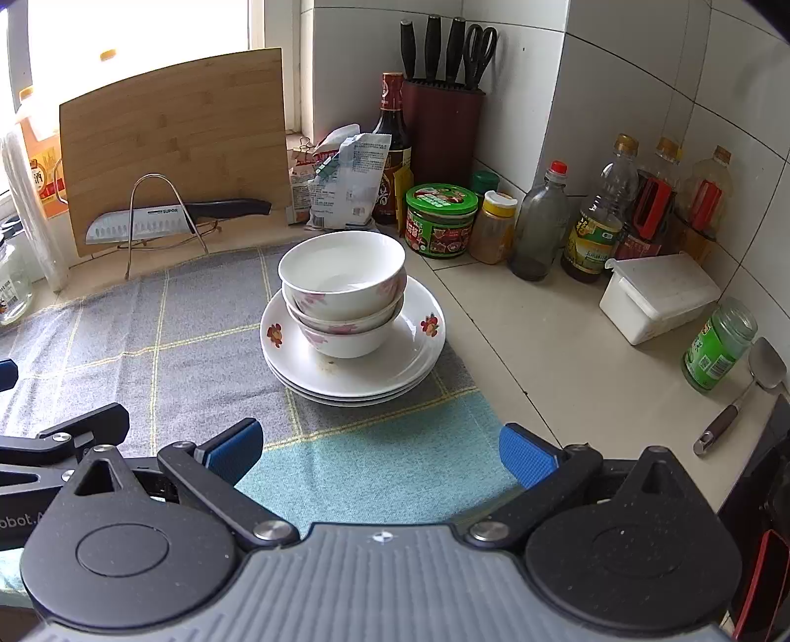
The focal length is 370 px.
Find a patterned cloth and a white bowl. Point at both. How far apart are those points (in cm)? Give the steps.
Patterned cloth: at (168, 344), depth ≈ 38.2 cm
White bowl: at (338, 275), depth ≈ 34.8 cm
Difference across the image ≈ 21.9 cm
Depth difference = 38.2 - 34.8 = 3.4 cm
Total distance = sqrt(difference across the image^2 + depth difference^2) = sqrt(21.9^2 + 3.4^2) = 22.2 cm
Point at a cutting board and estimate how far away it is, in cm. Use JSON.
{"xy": [204, 123], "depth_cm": 41.1}
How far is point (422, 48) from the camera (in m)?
0.459
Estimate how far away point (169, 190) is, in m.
0.430
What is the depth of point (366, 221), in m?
0.540
